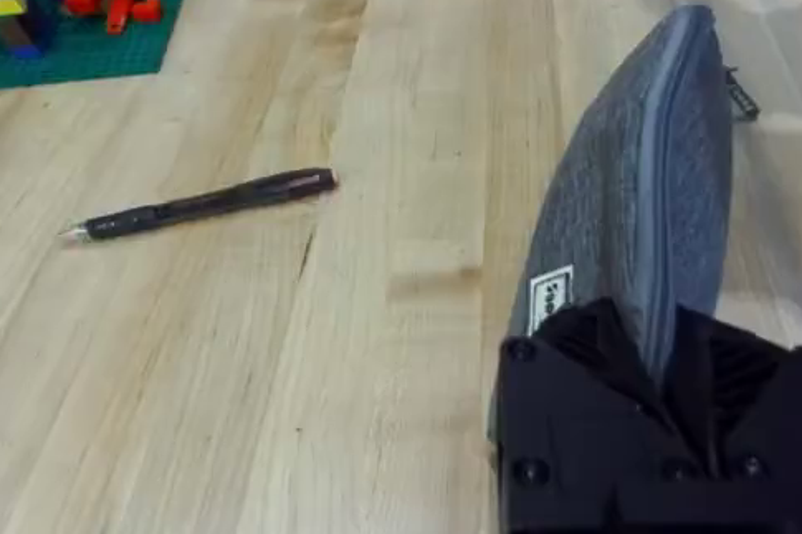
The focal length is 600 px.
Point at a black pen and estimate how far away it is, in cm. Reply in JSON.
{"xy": [276, 189], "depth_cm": 32.4}
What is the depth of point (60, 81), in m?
0.40
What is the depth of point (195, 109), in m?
0.38
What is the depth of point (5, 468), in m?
0.25
